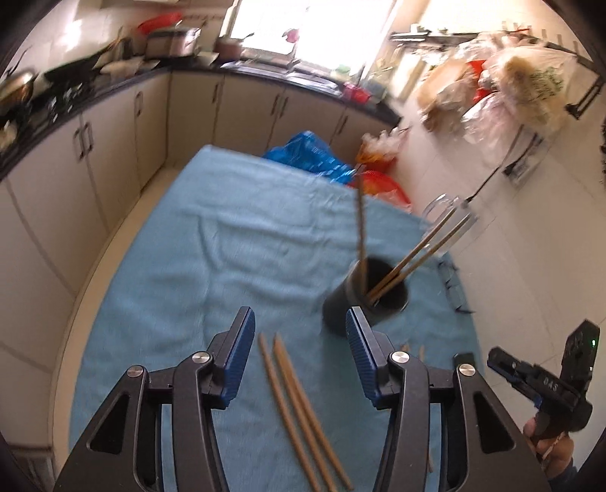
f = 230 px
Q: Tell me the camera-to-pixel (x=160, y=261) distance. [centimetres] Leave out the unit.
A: 28.9
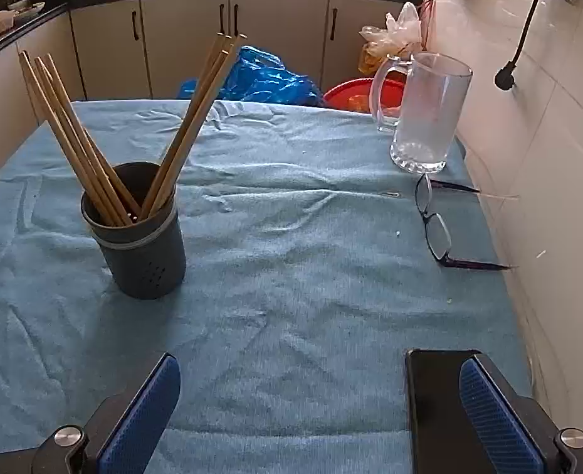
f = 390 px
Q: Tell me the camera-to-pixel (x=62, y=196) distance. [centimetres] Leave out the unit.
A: 43.6
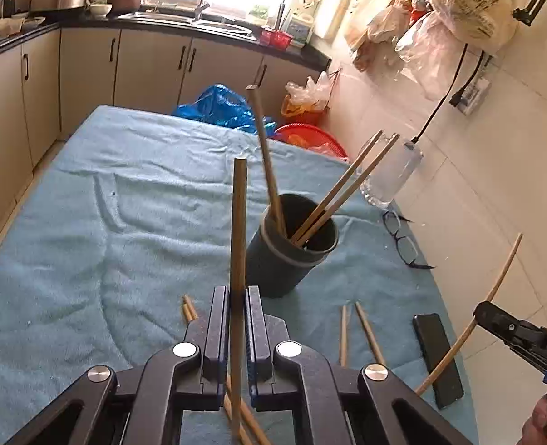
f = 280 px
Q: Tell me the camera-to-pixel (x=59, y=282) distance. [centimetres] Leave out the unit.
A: 22.5
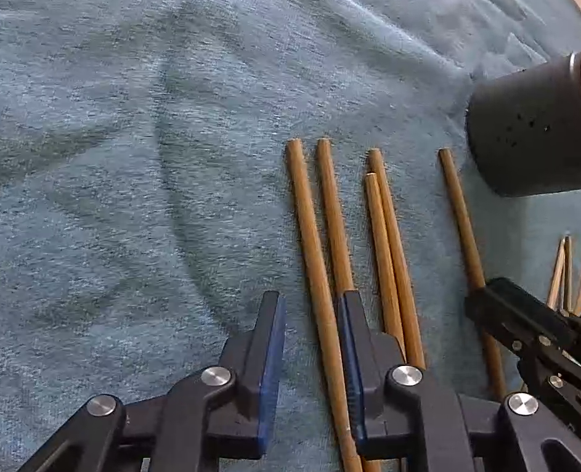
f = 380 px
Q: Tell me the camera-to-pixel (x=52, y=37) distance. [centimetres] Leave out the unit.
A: 10.2
